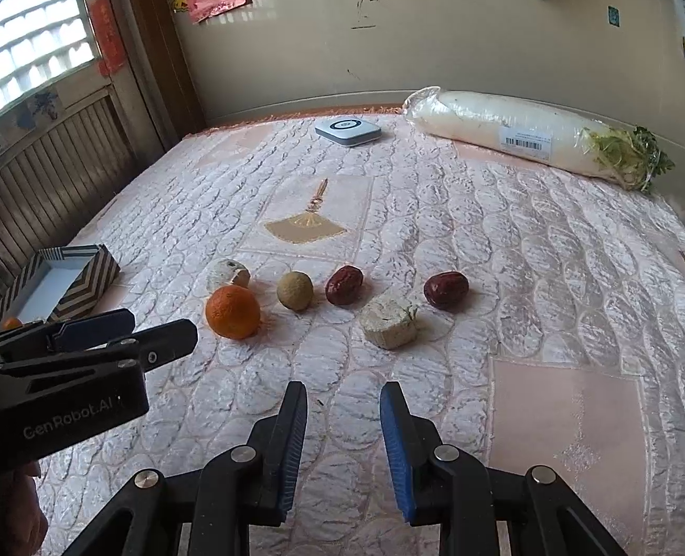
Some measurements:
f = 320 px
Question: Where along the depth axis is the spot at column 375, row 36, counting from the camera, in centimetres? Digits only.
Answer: 54.8

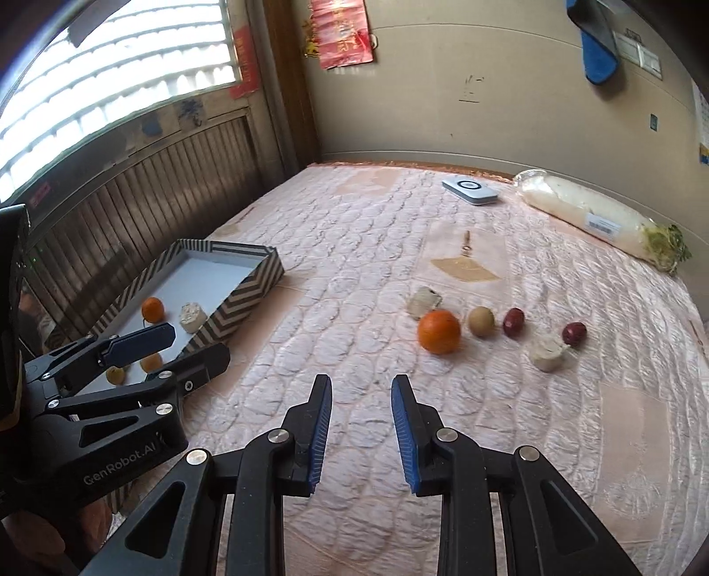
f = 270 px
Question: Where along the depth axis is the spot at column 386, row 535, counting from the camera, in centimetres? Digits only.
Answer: 12.2

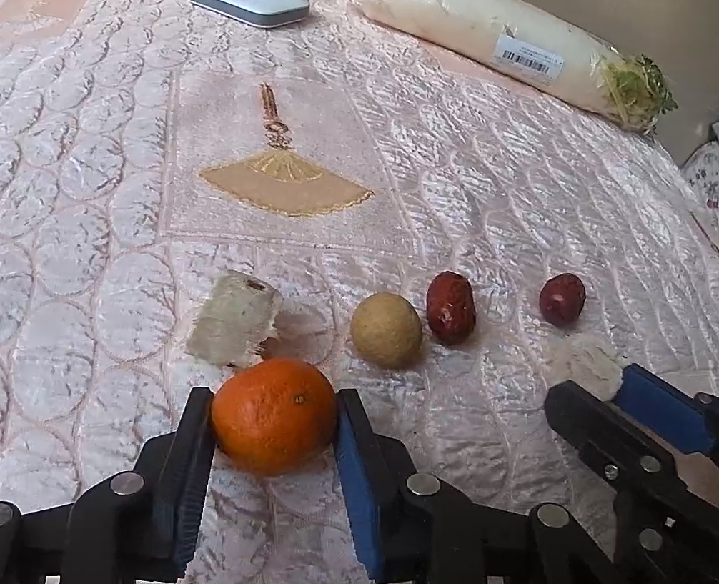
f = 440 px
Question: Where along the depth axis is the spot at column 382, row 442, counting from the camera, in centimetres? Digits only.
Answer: 9.8

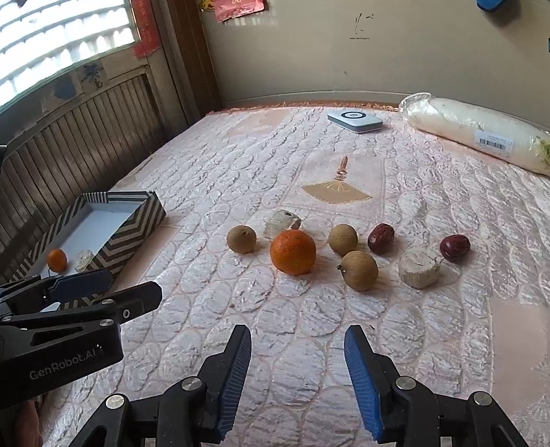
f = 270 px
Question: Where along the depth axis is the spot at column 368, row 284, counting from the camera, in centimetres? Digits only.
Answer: 16.6

